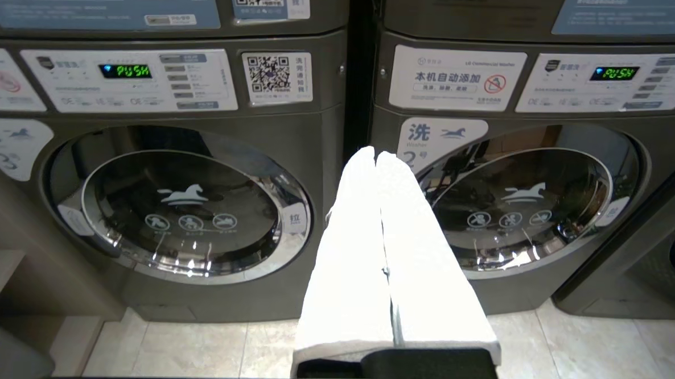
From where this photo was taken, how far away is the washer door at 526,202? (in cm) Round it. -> 82
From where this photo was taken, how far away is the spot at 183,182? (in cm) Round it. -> 74
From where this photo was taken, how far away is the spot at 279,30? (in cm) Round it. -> 50
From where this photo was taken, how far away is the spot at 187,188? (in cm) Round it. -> 76
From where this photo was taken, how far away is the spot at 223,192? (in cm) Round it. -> 77
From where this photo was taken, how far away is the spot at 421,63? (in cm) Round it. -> 54
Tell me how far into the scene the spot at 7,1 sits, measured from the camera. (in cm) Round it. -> 46
